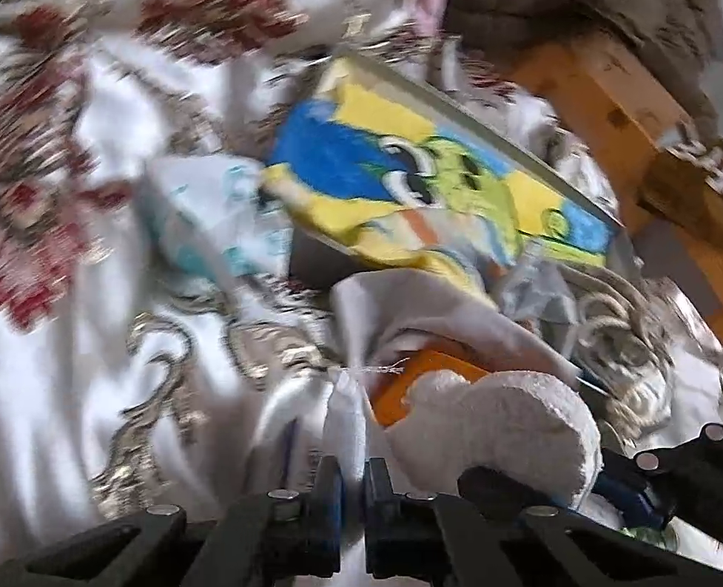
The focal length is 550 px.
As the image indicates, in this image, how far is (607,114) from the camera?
0.680 metres

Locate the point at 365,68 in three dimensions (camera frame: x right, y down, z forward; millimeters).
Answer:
(4, -201, 466)

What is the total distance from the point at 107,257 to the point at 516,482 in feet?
0.565

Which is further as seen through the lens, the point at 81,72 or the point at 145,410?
the point at 81,72

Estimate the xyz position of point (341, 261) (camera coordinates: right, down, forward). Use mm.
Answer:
(-11, -17, 294)

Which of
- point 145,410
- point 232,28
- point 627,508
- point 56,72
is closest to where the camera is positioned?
point 627,508

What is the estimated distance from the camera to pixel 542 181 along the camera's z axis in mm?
530

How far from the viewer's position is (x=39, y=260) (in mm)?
157

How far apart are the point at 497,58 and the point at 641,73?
0.713ft

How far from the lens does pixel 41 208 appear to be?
0.163 meters

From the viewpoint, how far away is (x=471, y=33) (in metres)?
0.737

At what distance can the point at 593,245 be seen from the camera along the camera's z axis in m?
0.540

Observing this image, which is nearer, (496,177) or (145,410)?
(145,410)

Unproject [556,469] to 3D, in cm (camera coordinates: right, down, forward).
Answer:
(5.3, 4.7, 13.8)

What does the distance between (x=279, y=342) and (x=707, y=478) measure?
0.183 m

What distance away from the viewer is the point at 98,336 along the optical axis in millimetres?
187

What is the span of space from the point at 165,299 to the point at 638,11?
70.4 centimetres

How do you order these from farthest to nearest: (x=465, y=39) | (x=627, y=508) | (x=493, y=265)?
(x=465, y=39)
(x=493, y=265)
(x=627, y=508)

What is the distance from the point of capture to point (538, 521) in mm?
83

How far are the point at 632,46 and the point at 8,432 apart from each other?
31.32 inches

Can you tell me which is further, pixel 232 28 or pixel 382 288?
pixel 232 28

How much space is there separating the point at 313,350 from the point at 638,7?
66.9 centimetres

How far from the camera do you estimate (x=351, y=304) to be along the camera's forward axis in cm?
27.6
